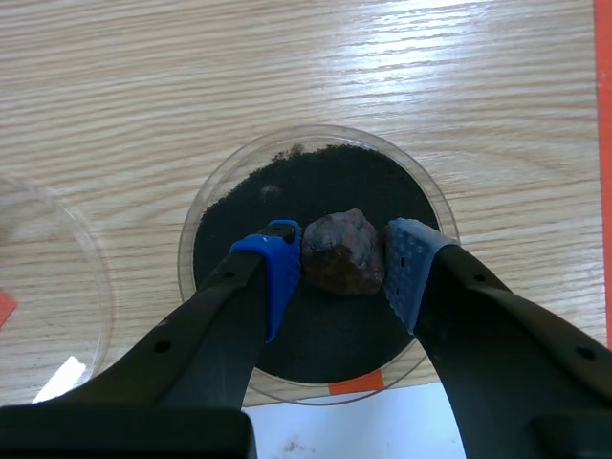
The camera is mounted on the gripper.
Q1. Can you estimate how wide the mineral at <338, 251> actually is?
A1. approx. 3.0 centimetres

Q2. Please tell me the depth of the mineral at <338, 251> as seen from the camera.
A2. approx. 12.9 centimetres

